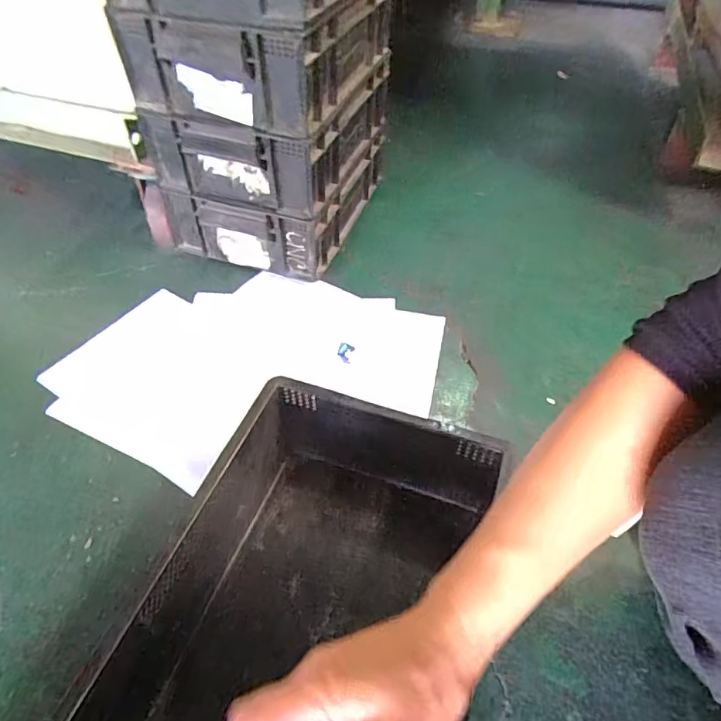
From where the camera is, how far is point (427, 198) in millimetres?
956

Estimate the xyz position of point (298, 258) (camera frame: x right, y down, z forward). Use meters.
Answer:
(-0.091, -0.150, 0.744)

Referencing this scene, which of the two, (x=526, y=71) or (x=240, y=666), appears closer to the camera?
(x=240, y=666)

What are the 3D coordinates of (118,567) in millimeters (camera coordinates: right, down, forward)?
(-238, 204, 497)

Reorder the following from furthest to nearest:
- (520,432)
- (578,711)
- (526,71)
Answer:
(526,71)
(520,432)
(578,711)

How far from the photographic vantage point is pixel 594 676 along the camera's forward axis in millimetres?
434

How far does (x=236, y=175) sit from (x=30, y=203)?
1.605 ft

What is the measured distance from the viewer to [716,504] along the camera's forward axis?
184 millimetres

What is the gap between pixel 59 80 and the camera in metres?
0.687

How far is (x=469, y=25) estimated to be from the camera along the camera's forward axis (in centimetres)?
163.7

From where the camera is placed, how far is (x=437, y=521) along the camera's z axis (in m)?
0.527

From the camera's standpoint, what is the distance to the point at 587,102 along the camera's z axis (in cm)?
129.6

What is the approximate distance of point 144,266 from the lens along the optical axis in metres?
0.803

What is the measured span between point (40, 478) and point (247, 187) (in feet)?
1.426

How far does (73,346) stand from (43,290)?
14.6cm

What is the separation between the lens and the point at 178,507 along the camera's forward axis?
53.5cm

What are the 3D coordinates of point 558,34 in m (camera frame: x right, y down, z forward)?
(0.751, -1.235, 1.908)

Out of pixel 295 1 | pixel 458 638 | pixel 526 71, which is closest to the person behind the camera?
pixel 458 638

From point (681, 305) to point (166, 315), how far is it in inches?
25.78

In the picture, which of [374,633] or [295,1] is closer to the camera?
[374,633]

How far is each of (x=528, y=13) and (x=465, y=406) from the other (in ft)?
5.854

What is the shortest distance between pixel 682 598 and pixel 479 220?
86.4 cm
